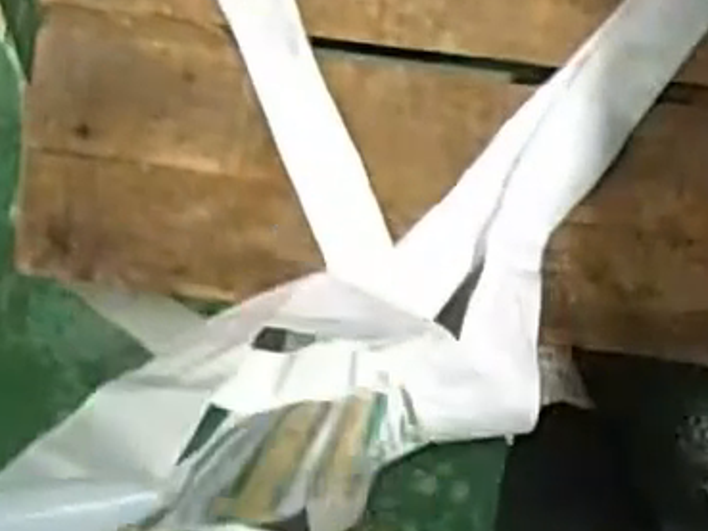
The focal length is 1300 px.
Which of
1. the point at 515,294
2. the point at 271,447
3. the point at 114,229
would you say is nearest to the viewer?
the point at 271,447

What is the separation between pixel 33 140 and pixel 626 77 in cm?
48.4

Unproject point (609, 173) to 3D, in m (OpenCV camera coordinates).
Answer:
(0.200, -0.072, 1.005)

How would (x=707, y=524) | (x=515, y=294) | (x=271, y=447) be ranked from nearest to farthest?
(x=271, y=447)
(x=515, y=294)
(x=707, y=524)

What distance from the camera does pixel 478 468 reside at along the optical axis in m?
1.194

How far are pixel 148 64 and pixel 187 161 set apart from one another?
0.274 feet

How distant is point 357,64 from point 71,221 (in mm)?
265

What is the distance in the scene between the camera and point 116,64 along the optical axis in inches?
40.87

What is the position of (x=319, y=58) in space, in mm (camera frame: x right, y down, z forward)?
(-27, -164, 1020)

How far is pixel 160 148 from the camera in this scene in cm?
104.8

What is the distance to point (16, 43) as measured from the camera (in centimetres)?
119.3

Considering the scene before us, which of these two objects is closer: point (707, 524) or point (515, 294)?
point (515, 294)

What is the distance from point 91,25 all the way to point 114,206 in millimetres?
145

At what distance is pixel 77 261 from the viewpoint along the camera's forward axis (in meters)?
1.077

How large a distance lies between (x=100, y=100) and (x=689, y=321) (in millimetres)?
500

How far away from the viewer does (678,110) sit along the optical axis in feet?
3.237

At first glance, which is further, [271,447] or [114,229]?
[114,229]

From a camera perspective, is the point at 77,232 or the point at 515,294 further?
the point at 77,232

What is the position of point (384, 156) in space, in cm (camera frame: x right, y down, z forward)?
(2.4, -8.7, 102.9)

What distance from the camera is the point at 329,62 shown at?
1021 mm

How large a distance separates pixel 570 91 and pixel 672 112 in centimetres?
8.0

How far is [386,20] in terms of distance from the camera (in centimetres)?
102.1

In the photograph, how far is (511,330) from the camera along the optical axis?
95.4 cm
